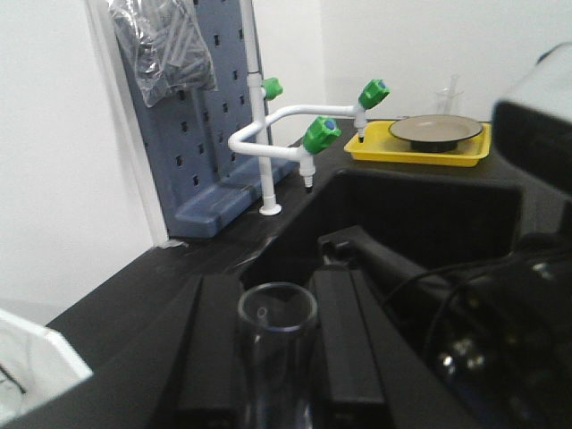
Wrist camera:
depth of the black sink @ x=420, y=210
40.2 inches
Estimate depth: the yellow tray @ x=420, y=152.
42.9 inches
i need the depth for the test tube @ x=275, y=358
3.9 inches
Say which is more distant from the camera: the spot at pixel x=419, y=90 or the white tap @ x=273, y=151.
the spot at pixel x=419, y=90
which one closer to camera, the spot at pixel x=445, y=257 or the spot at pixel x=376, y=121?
the spot at pixel x=445, y=257
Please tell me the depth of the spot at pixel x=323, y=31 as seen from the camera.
55.8 inches
